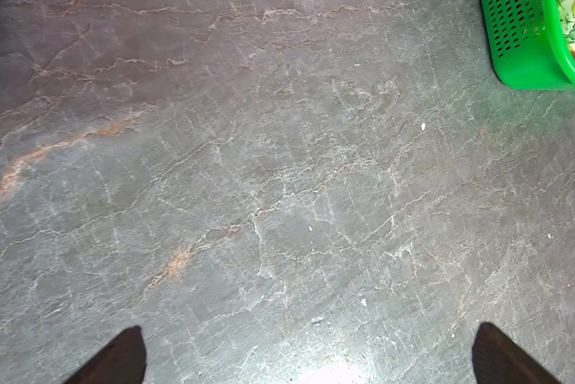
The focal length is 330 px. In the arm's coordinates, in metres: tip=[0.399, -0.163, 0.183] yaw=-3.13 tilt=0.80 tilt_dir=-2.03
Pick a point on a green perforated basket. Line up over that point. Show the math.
Green perforated basket: pixel (535, 63)
Where the gripper would land: (206, 278)
Offset right in the picture ≈ 0.335 m
Offset up in the picture ≈ 0.204 m
Picture right, in the arm's axes = (cos(yaw), sin(yaw)) = (cos(-3.13), sin(-3.13)) = (-1.000, -0.012)
Picture up, in the arm's axes = (-sin(yaw), cos(yaw)) = (0.012, -1.000)
Move = offset right × picture right + offset up × picture up = 0.335 × (-1.000, -0.012) + 0.204 × (0.012, -1.000) = (-0.333, -0.208) m
New position = tip + move = (0.399, -0.163) + (-0.333, -0.208) = (0.066, -0.371) m
Distance to move = √((-0.333)² + (-0.208)²) = 0.393 m
Lined up before the move (within 0.02 m)? 0.393 ≥ 0.02, so no
